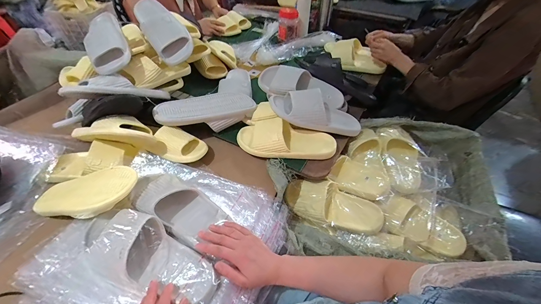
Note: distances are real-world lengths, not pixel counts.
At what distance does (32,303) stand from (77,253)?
0.087 m

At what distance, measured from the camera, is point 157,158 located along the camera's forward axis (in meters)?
0.622

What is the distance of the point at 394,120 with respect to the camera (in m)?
0.755

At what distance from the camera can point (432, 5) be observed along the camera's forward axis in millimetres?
1372

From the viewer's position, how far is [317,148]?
648 mm

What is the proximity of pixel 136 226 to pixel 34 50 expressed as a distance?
3.167 feet

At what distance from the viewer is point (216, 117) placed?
26.89 inches

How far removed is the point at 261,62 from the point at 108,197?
2.492 ft

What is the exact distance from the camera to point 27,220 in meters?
0.529

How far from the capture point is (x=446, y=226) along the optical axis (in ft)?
1.944

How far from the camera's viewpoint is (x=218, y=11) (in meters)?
1.318

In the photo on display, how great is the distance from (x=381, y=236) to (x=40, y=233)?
0.771m

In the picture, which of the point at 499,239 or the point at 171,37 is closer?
the point at 499,239

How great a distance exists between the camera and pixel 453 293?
242 mm

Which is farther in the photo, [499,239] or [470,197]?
[470,197]

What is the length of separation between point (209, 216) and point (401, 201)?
49.1 centimetres

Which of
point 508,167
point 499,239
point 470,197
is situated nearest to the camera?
point 499,239

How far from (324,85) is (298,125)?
194 millimetres

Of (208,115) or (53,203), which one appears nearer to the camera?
(53,203)

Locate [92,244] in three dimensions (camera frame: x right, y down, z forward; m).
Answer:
(-0.334, 0.173, 0.453)

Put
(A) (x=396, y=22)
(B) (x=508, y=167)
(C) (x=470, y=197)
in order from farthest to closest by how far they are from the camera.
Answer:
1. (B) (x=508, y=167)
2. (A) (x=396, y=22)
3. (C) (x=470, y=197)

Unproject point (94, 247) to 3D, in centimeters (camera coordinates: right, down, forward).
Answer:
(-32.7, 17.7, 44.8)

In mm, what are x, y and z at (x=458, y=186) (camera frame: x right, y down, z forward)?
(546, 100, 701)
